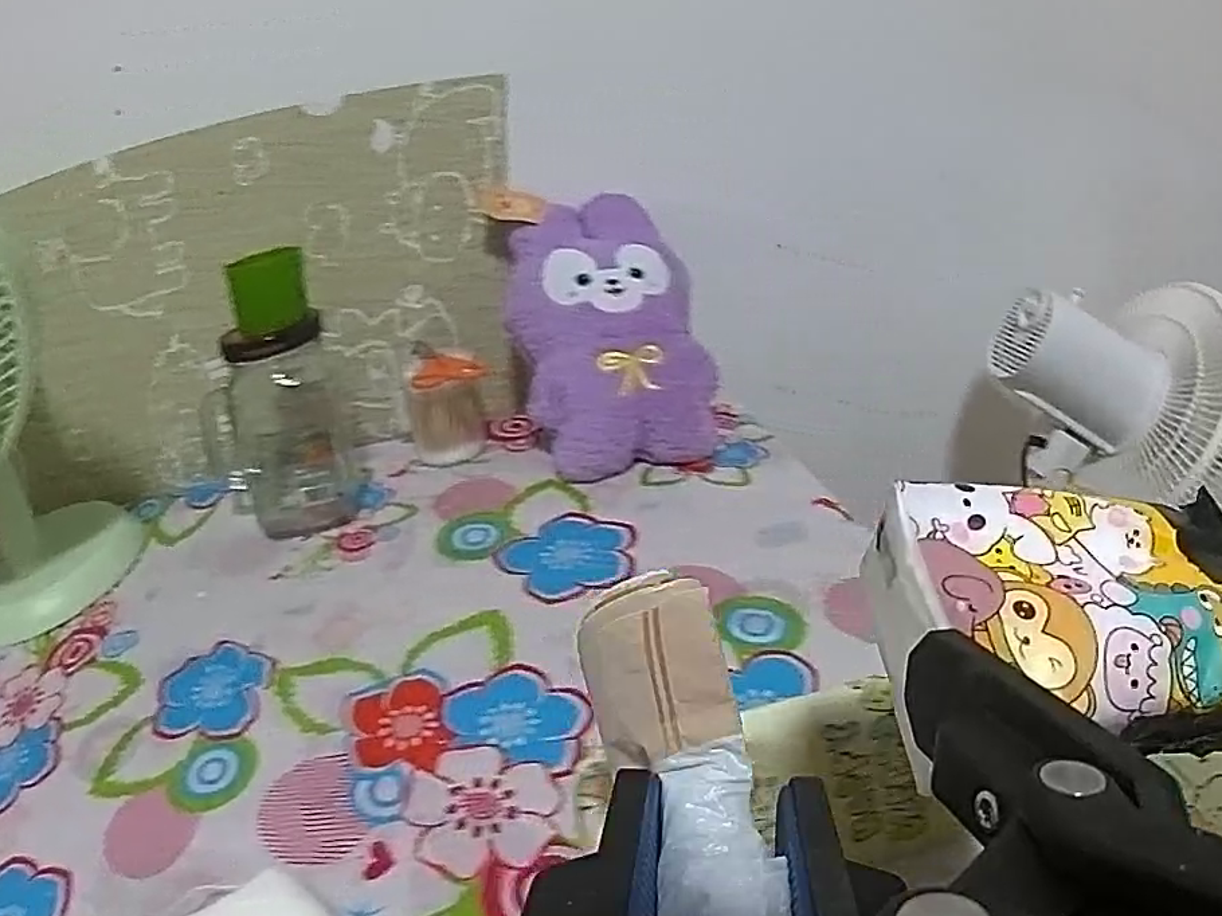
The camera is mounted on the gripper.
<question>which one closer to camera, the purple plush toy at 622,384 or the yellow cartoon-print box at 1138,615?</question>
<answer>The closer one is the yellow cartoon-print box.</answer>
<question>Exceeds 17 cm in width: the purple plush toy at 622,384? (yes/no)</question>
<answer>No.</answer>
